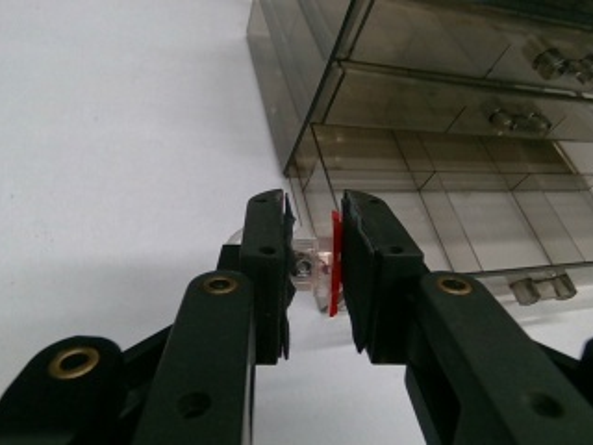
(1) Point to a cabinet. Write "null" for anything that's not in the picture.
Solution: x=410, y=88
(2) Any open drawer in view?
Solution: yep
(3) Pixel x=136, y=195: more than 4.9 inches from the lens or not?
Solution: yep
